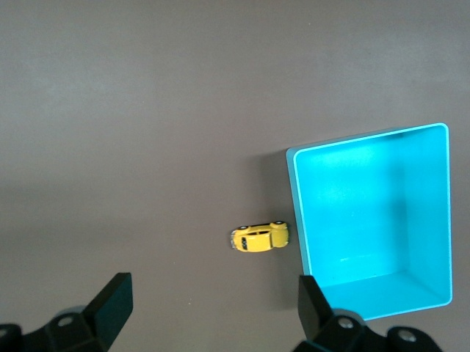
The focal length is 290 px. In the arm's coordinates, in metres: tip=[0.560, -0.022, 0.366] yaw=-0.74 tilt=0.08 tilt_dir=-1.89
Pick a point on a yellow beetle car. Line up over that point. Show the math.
Yellow beetle car: pixel (261, 237)
Going straight down, the gripper lands at: (222, 172)
Offset right in the picture ~ 0.070 m
Offset up in the picture ~ -0.121 m
Picture right, in the arm's axes = (cos(yaw), sin(yaw)) = (cos(-0.74), sin(-0.74)) = (0.738, -0.674)
Picture up, in the arm's axes = (-sin(yaw), cos(yaw)) = (0.674, 0.738)
Move = offset right * picture right + offset up * picture up = 0.070 * (0.738, -0.674) + (-0.121) * (0.674, 0.738) = (-0.030, -0.136) m
Goal = tip + move = (0.560, -0.022) + (-0.030, -0.136) = (0.530, -0.158) m
Distance to move = sqrt((-0.030)**2 + (-0.136)**2) = 0.139 m
Lined up already (within 0.02 m)? 0.139 >= 0.02, so no
